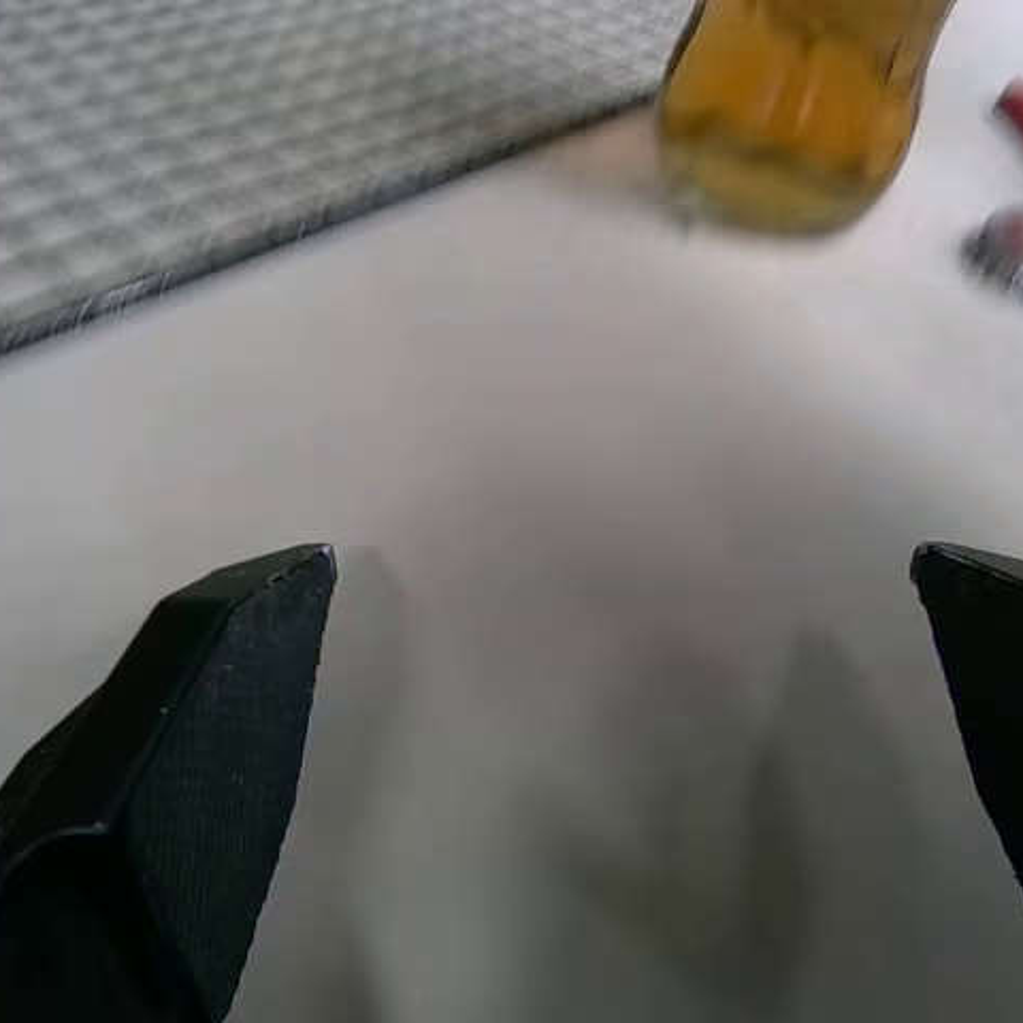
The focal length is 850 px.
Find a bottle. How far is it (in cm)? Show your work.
Pixel: (791, 96)
Opposite edges: (659, 116), (915, 116)
Span in pixels = 915 − 659 = 256 px
True span ≈ 5.4 cm
Distance from the camera = focal length × true span / span in pixels = 850 × 5.4 / 256 = 17.9 cm
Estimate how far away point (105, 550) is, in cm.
10.6
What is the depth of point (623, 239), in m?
0.170
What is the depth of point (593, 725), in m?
0.101
